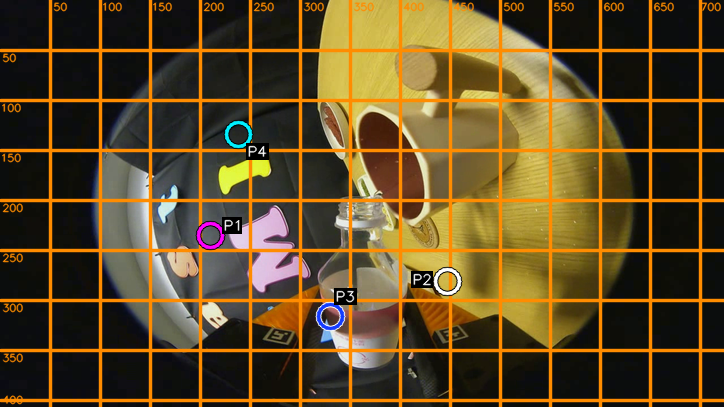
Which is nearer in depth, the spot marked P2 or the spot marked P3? spot marked P3
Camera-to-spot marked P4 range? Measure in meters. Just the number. 0.721
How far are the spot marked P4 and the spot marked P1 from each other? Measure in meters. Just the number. 0.606
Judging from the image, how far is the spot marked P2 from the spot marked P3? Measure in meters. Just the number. 0.315
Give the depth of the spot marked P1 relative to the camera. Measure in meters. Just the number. 0.626
